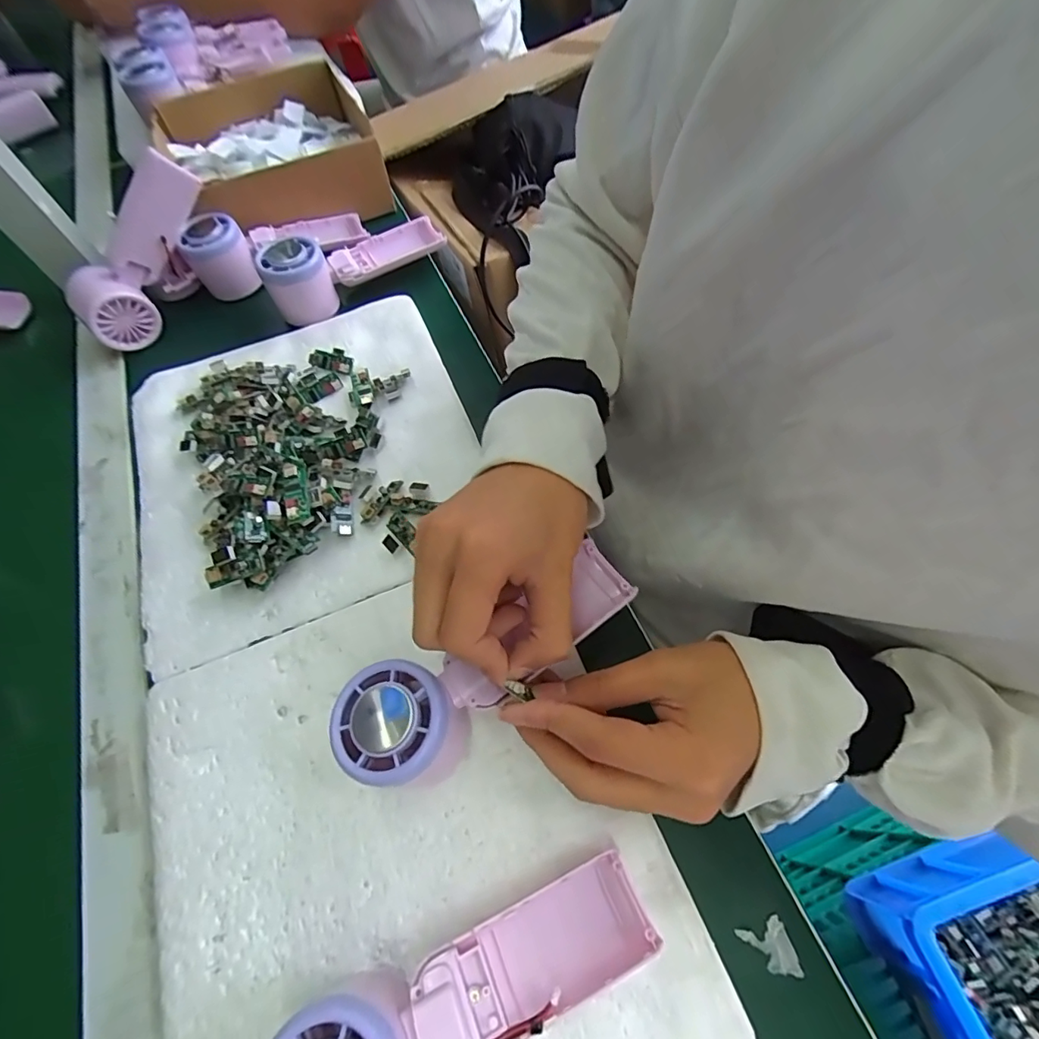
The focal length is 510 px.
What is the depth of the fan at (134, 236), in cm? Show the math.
Opposite edges: (192, 173), (95, 337)
Actual span ≈ 16.5 cm
Apparent span = √((192 − 95)² + (337 − 173)²) = 191 px
Depth = focal length × actual span / apparent span = 510 × 16.5 / 191 = 44.1 cm
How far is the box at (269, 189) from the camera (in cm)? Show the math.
Opposite edges: (154, 146), (357, 96)
Actual span ≈ 22.4 cm
Apparent span = √((357 − 154)² + (146 − 96)²) = 209 px
Depth = focal length × actual span / apparent span = 510 × 22.4 / 209 = 54.7 cm
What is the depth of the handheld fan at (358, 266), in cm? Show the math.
Opposite edges: (253, 257), (444, 244)
Actual span ≈ 17.5 cm
Apparent span = √((444 − 253)² + (257 − 244)²) = 191 px
Depth = focal length × actual span / apparent span = 510 × 17.5 / 191 = 46.7 cm
